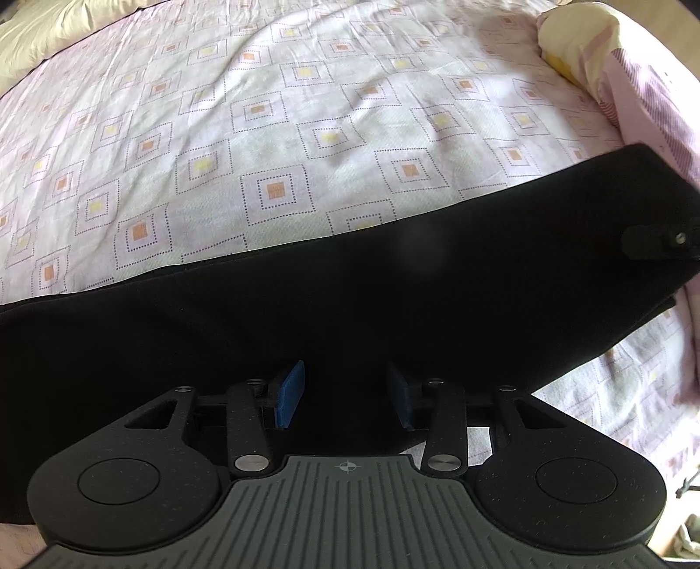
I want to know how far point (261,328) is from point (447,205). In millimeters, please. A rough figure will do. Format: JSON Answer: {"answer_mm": 132}
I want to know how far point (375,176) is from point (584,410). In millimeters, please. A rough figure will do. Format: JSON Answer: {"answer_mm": 201}
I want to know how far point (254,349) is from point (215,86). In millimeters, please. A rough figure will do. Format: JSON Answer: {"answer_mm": 218}
